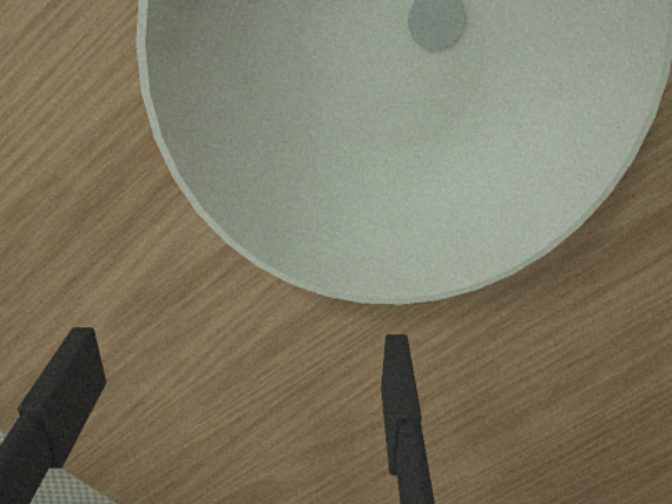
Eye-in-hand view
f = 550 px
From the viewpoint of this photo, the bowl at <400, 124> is 25 cm away.
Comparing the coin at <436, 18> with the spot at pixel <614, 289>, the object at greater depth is the spot at pixel <614, 289>.
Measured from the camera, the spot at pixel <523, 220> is 24 cm away.
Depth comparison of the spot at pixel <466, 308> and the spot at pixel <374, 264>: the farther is the spot at pixel <466, 308>.
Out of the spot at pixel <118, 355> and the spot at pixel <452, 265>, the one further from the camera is the spot at pixel <118, 355>.
